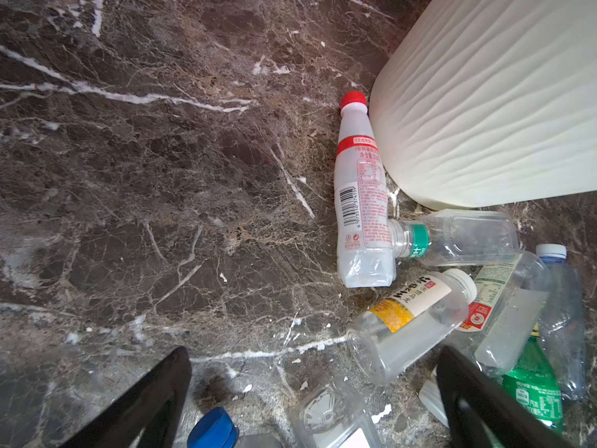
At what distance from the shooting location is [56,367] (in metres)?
0.196

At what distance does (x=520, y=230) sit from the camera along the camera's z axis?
378 mm

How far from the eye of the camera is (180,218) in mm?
238

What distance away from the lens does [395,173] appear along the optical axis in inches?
11.94

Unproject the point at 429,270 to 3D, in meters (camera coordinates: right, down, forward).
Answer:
(0.168, 0.055, 0.313)

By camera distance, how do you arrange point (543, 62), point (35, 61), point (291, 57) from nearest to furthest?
point (543, 62) → point (35, 61) → point (291, 57)

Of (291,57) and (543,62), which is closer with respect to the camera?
(543,62)

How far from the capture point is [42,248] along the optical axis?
203 millimetres

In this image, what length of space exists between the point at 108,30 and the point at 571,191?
1.441ft

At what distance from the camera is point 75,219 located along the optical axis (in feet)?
0.695

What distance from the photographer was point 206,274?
0.237 meters

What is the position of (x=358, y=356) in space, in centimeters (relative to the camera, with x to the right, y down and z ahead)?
(6.1, 12.4, 25.1)

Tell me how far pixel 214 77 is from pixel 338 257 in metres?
0.217

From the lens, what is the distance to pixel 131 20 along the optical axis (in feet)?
0.811

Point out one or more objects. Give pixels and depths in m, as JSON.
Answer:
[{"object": "red cap", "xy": [353, 99], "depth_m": 0.281}]

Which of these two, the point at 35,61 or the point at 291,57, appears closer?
the point at 35,61

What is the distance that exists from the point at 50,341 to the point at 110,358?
4.1cm

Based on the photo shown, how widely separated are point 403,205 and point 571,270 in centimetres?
24.4
